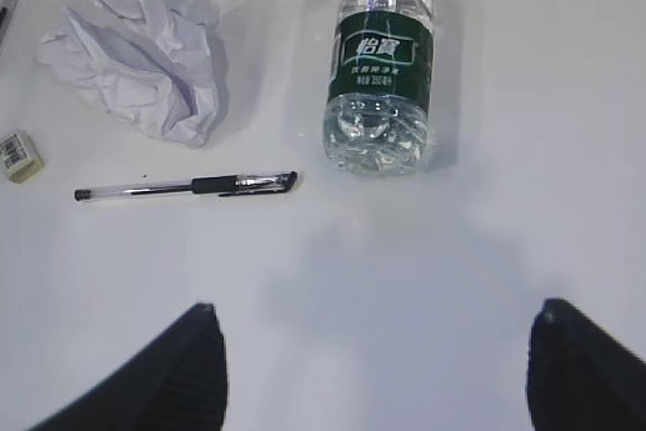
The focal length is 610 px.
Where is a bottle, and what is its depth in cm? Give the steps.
Position in the image: (379, 64)
Edges: (334, 42), (434, 45)
Size in pixels = sqrt((434 - 334)^2 + (45 - 42)^2) = 100 px
Real size ≈ 6.0 cm
Depth = focal length * real size / size in pixels = 610 * 6.0 / 100 = 36.6 cm
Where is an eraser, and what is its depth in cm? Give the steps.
Position in the image: (16, 155)
Edges: (6, 135), (29, 178)
Size in pixels = sqrt((29 - 6)^2 + (178 - 135)^2) = 49 px
Real size ≈ 3.6 cm
Depth = focal length * real size / size in pixels = 610 * 3.6 / 49 = 44.8 cm
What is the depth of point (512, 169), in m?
0.365
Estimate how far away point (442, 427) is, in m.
0.322
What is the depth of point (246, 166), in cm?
40.1
